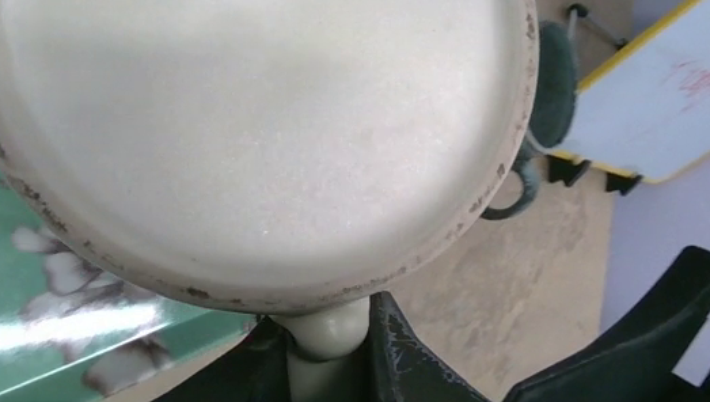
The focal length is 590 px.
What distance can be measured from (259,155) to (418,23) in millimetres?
32

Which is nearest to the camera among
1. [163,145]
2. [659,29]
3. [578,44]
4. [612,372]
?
[163,145]

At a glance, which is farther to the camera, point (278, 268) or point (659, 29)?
point (659, 29)

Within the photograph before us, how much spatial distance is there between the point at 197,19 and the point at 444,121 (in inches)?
1.56

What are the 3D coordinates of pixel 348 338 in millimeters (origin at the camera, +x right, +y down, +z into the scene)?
(-1, 25, 105)

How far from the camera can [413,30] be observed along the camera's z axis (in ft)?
0.298

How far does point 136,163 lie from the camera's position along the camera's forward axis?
8.5cm

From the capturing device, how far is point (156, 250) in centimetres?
8.6

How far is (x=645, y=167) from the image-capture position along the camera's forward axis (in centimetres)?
62.1

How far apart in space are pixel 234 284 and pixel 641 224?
0.725m

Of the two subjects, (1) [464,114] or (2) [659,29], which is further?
(2) [659,29]

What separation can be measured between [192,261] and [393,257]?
30 millimetres

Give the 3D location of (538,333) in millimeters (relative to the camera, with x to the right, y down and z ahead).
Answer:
(179, 129, 563)

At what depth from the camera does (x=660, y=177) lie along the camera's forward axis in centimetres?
67.6

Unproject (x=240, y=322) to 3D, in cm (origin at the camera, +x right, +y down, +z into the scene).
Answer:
(-5.6, 6.0, 28.8)

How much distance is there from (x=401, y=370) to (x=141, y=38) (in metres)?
0.063

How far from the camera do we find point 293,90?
8.6 cm

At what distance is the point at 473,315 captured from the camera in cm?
47.5

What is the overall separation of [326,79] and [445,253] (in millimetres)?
364

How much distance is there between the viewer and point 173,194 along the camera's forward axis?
0.086m

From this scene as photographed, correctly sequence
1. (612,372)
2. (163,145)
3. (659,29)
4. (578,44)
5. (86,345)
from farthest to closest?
(578,44), (659,29), (86,345), (612,372), (163,145)

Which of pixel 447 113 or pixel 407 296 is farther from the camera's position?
pixel 407 296

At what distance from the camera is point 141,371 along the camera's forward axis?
0.255 meters
